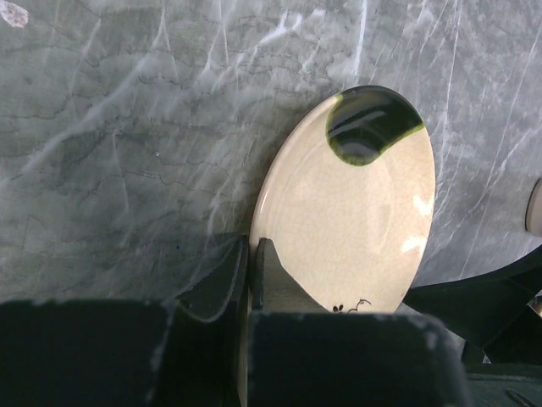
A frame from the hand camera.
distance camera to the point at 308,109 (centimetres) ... 16.3
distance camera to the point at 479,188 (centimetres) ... 32.1
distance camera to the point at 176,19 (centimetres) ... 11.7
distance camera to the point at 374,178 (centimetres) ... 20.0
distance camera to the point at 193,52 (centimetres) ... 12.2
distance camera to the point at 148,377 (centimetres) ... 3.2
